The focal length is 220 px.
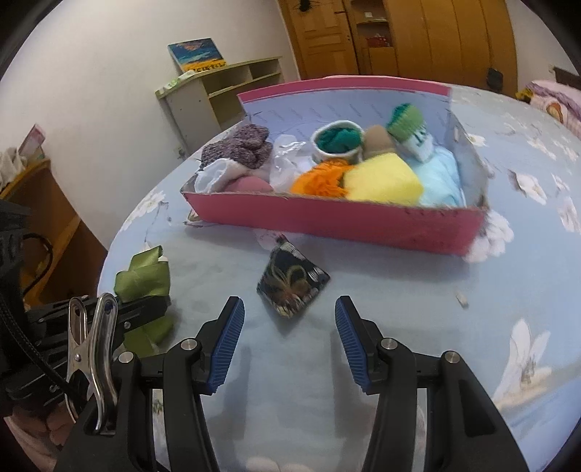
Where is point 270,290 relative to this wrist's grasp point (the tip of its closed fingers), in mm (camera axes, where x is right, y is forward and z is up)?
(-14, 13, 7)

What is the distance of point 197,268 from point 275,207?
9.7cm

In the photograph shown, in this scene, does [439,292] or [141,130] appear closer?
[439,292]

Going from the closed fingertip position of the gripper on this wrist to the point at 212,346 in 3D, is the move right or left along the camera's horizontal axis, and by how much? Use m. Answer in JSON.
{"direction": "left", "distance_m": 0.032}

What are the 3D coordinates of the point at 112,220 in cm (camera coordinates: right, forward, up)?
(-109.4, 103.3, 14.4)

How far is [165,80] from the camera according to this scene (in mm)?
1052

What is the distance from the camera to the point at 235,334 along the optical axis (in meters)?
0.101

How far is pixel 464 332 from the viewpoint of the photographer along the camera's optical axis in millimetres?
104

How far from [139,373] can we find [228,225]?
0.183 meters

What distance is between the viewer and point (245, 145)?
0.654 ft

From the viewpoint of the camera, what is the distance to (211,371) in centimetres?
6.6

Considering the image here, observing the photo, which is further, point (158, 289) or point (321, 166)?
point (321, 166)

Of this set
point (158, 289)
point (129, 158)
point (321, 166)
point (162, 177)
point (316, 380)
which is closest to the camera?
point (316, 380)

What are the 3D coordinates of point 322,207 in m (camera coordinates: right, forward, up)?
(0.022, 0.154, 0.026)

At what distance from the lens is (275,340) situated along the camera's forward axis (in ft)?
0.462

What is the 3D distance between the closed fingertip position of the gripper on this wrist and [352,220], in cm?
7.3

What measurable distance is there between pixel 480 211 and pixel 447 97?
0.511 ft

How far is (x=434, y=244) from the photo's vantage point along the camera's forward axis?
5.59 inches

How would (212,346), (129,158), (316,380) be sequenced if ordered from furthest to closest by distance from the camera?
(129,158)
(316,380)
(212,346)

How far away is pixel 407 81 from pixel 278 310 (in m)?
0.257

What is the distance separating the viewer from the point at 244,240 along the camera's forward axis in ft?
0.681

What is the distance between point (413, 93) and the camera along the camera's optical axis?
0.177 meters

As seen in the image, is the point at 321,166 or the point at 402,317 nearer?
the point at 402,317

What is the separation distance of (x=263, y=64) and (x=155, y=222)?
2.065 meters

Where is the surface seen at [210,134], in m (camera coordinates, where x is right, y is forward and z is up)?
(-0.516, 1.244, 0.699)

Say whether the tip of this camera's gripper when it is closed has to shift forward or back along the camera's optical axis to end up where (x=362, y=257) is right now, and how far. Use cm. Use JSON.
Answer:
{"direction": "forward", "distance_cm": 3.7}

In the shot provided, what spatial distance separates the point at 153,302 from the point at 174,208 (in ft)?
0.571
